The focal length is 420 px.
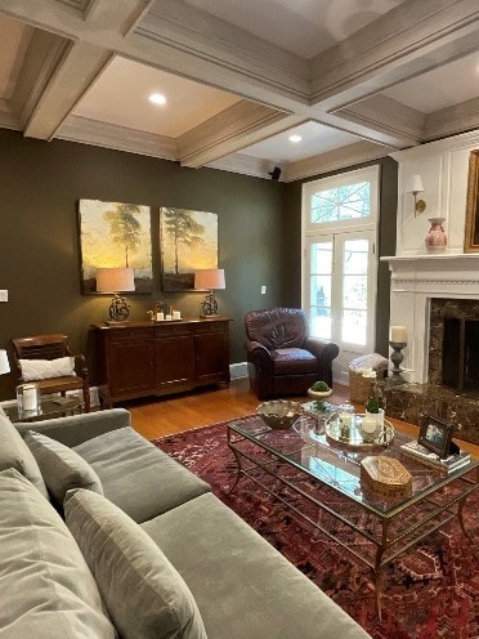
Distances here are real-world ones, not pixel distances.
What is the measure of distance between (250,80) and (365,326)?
10.2ft

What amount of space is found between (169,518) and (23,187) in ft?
12.1

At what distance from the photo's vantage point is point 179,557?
147 centimetres

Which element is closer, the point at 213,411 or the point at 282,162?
the point at 213,411

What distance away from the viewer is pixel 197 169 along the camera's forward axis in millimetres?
5143

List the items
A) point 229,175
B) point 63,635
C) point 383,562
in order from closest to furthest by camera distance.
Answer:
point 63,635 → point 383,562 → point 229,175

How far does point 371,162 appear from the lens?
462cm

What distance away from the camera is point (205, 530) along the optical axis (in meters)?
1.59

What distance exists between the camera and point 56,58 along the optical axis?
272 cm

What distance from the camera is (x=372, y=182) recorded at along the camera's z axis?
4650 millimetres

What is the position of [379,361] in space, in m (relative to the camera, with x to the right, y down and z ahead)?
(1.53, 0.45, 4.35)

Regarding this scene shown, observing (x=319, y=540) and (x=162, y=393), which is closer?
(x=319, y=540)

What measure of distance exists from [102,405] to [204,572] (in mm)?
3478

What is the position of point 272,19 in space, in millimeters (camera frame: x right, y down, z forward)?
(209, -1789, 2461)

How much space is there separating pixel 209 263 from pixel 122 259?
1.06 metres

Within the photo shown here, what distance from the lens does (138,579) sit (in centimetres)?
97

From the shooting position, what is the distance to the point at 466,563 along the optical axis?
188cm

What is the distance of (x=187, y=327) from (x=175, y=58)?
109 inches

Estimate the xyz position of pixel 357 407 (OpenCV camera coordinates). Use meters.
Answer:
(1.25, 0.92, 4.24)

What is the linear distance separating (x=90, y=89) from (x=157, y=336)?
2.32 metres

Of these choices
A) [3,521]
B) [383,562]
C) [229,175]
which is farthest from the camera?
[229,175]

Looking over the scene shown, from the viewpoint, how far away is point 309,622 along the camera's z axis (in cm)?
114

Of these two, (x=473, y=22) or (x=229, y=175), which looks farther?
(x=229, y=175)
